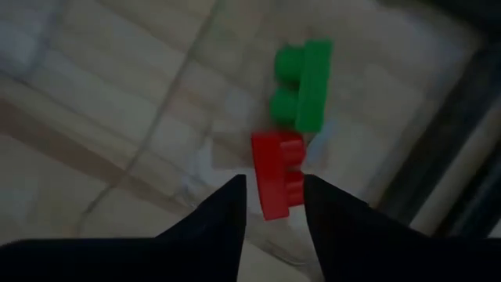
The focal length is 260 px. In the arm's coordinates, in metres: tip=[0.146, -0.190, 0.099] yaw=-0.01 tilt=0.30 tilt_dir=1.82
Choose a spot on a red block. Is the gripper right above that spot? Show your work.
Red block: pixel (279, 174)
Where the gripper would land: (275, 161)
Offset right in the image ≈ 0.002 m
Offset up in the image ≈ -0.009 m
Image right, in the arm's axes = (cos(yaw), sin(yaw)) = (cos(-0.01), sin(-0.01)) = (1.000, -0.010)
Image up, in the arm's axes = (-sin(yaw), cos(yaw)) = (0.010, 1.000)
Move = offset right × image right + offset up × image up = 0.002 × (1.000, -0.010) + (-0.009) × (0.010, 1.000) = (0.002, -0.009) m
Target = tip + move = (0.146, -0.190) + (0.002, -0.009) = (0.148, -0.199) m
Length of the move = √(0.002² + (-0.009)²) = 0.009 m
Lined up (within 0.02 m)? 0.009 < 0.02, so yes
